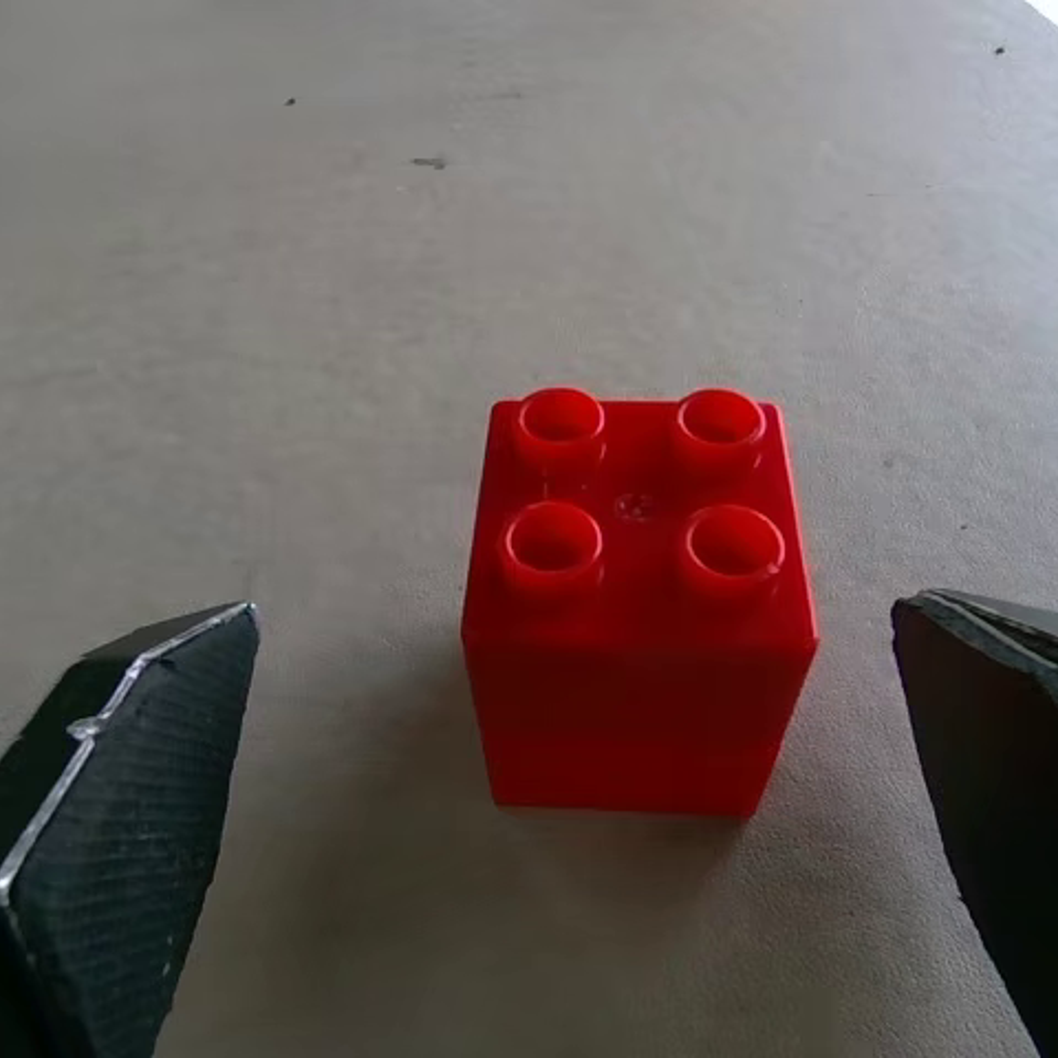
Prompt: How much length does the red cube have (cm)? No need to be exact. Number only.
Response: 5

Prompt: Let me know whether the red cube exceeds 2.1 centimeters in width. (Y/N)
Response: Y.

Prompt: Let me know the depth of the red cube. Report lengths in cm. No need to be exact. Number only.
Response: 8

